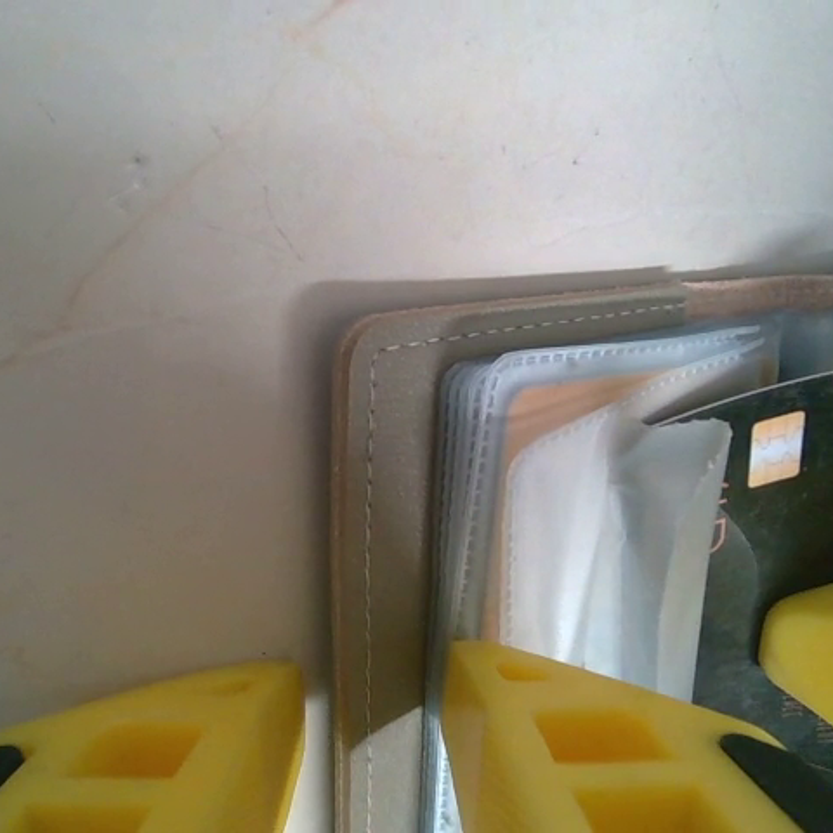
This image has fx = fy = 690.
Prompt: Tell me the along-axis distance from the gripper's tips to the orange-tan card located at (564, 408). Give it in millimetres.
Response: Approx. 7 millimetres

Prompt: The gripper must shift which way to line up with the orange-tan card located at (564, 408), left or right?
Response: Right

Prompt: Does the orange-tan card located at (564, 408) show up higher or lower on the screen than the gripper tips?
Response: Higher

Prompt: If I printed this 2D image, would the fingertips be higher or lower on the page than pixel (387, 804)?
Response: Higher

